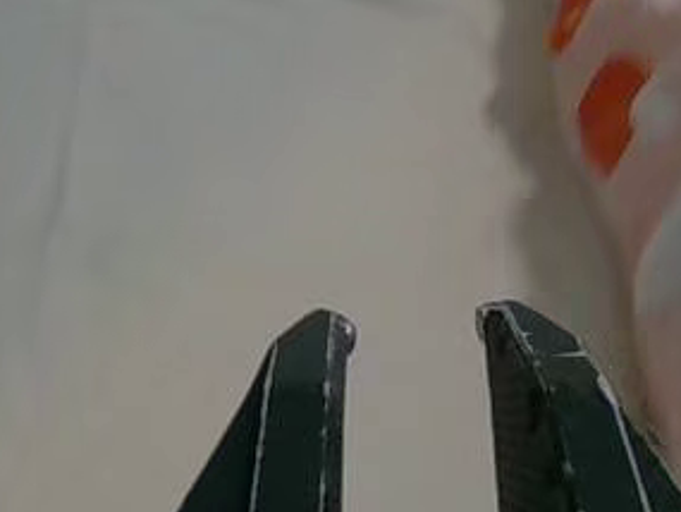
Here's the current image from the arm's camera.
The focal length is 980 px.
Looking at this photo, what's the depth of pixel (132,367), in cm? 40.0 cm
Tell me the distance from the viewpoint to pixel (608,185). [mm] 409 mm
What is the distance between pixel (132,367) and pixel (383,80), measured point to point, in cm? 22.5 cm
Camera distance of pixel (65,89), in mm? 529 mm
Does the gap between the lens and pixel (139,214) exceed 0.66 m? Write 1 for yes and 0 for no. 0
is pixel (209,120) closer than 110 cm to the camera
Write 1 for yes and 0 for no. 1
